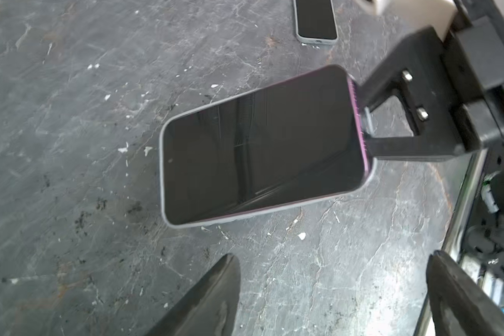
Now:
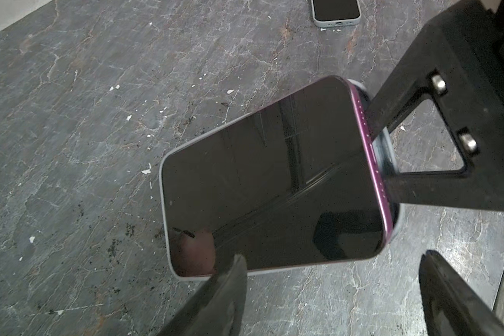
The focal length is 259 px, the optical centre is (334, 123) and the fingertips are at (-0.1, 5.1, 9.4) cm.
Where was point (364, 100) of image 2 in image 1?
[354, 84]
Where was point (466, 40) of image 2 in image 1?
[425, 51]
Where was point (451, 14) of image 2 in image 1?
[418, 35]
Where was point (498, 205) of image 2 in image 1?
[437, 151]
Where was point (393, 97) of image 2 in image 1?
[377, 83]
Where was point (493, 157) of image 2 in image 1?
[436, 122]
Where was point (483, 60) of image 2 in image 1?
[434, 63]
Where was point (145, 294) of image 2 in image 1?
[113, 266]
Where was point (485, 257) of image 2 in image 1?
[425, 245]
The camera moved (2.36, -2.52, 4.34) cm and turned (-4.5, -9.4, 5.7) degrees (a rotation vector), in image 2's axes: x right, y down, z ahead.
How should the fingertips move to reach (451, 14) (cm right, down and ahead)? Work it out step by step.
Same point in image 1: (418, 35)
Lens distortion: small, but non-square pixels can throw off triangulation
Depth ≈ 8.7 cm
Right of the camera ≈ 3.9 cm
Down from the camera ≈ -3.4 cm
From the fingertips = (right, down, depth) − fingertips = (3.9, -3.4, 8.7) − (-0.1, 5.1, 9.4) = (4.0, -8.5, -0.7) cm
Would closing now pinch that exact spot? no
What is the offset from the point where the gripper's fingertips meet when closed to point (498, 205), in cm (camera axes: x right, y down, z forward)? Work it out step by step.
Same point in image 1: (437, 151)
Lens distortion: small
Corrected for the turn = (437, 151) rotated by (4.5, 9.4, -5.7) degrees = (491, 119)
Shift in y = 119 − 205 = -86 px
Pixels from centre = 119 − 123 = -4 px
Depth = (focal length × move down − pixels from centre × move ahead) / shift = (259 × (-2.52) − (-4) × 4.34) / (-86) = (-652.68 − (-17.36)) / (-86) = -635.32 / (-86) = 7.4 cm
Right of the camera = (x − centre x) × depth / focal length = (498 − 334) × 7.4 / 259 = 4.7 cm
Down from the camera = (y − centre y) × depth / focal length = (205 − 123) × 7.4 / 259 = 2.3 cm
From the fingertips = (right, down, depth) − fingertips = (4.7, 2.3, 7.4) − (-0.1, 5.1, 9.4) = (4.8, -2.8, -2.0) cm
Would closing now pinch that exact spot? no
